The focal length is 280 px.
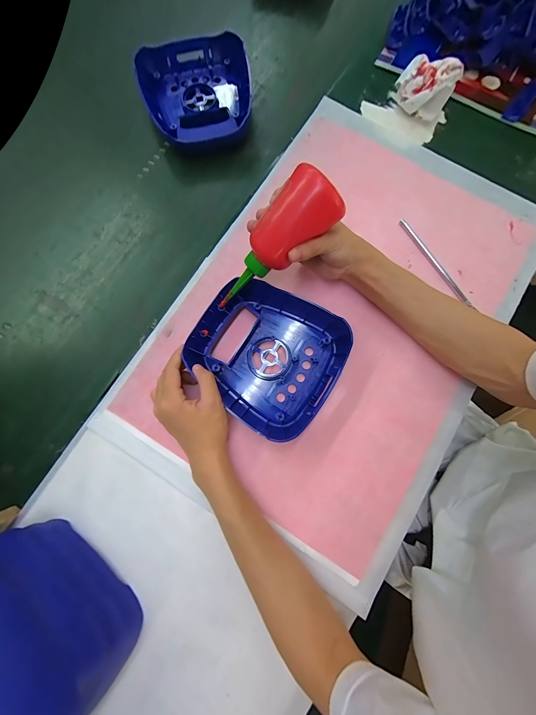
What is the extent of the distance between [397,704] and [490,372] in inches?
12.20

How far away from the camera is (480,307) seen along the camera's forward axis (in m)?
0.385

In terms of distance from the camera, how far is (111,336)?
0.381 metres

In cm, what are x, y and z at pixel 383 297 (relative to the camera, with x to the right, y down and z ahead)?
(14.6, -7.6, 35.0)

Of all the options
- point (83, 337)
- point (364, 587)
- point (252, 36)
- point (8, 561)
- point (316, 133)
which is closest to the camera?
point (8, 561)

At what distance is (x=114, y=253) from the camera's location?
0.406 meters

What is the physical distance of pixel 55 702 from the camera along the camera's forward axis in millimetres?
220

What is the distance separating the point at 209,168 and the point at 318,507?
0.509 metres

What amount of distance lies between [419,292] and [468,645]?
1.121 ft

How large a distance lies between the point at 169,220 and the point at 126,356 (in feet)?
0.702

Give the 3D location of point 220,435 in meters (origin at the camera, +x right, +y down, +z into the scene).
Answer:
(-0.052, 0.086, 0.306)

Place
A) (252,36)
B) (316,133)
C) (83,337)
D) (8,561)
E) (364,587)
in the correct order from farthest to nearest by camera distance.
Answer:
(252,36), (316,133), (83,337), (364,587), (8,561)

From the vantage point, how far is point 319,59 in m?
0.507

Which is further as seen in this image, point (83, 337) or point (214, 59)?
point (214, 59)

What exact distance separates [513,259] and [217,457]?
48.5 cm

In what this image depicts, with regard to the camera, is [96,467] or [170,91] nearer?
[96,467]

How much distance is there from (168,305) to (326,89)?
1.390ft

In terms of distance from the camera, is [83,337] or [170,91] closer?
[83,337]

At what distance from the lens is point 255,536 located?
0.293 m

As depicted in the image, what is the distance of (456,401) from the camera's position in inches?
14.30

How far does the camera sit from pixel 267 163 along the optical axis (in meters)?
0.429

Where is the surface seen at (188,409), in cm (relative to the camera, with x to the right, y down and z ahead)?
(-8.5, 5.6, 29.7)

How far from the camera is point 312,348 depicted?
368 mm
